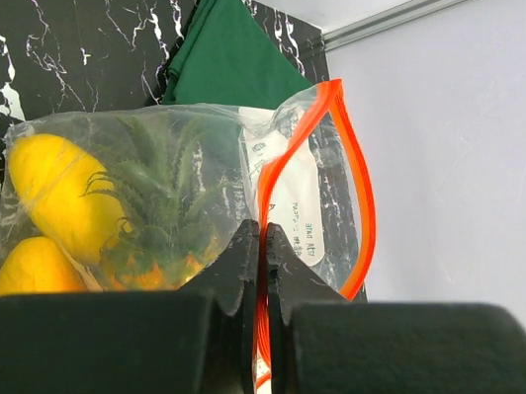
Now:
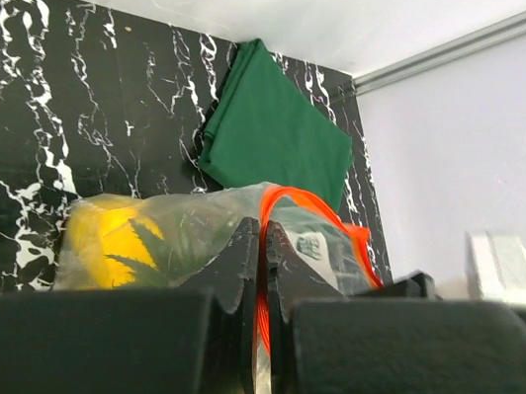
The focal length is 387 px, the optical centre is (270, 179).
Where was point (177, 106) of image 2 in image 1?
[139, 38]
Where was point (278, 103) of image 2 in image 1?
[246, 47]
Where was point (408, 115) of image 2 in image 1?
[376, 72]
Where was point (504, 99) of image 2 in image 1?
[470, 56]
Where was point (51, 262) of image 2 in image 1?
out of view
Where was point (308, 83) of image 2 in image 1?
[278, 32]
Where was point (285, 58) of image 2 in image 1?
[254, 3]
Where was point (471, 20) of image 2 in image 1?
out of view
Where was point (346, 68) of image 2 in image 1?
[316, 21]
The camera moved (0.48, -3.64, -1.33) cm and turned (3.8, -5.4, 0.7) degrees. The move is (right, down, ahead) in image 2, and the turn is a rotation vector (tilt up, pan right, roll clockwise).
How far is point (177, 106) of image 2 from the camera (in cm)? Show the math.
Same point in image 1: (139, 38)
Lens distortion: small
Without the rotation = (139, 38) rotated by (-3.8, 5.4, -0.7) degrees = (179, 71)
Shift in y = 71 - 106 = -35 px
Pixels from centre = 71 - 179 = -108 px
Depth = (focal length * move down - pixels from centre * move ahead) / shift = (387 * (-3.64) - (-108) * (-1.33)) / (-35) = (-1408.68 - 143.64) / (-35) = -1552.32 / (-35) = 44.4 cm
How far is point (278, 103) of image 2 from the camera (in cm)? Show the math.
Same point in image 1: (246, 47)
Lens distortion: small
Without the rotation = (246, 47) rotated by (-3.8, 5.4, -0.7) degrees = (281, 75)
Shift in y = 75 - 103 = -28 px
Pixels from centre = 75 - 179 = -104 px
Depth = (focal length * move down - pixels from centre * move ahead) / shift = (387 * (-3.64) - (-104) * (-1.33)) / (-28) = (-1408.68 - 138.32) / (-28) = -1547 / (-28) = 55.2 cm
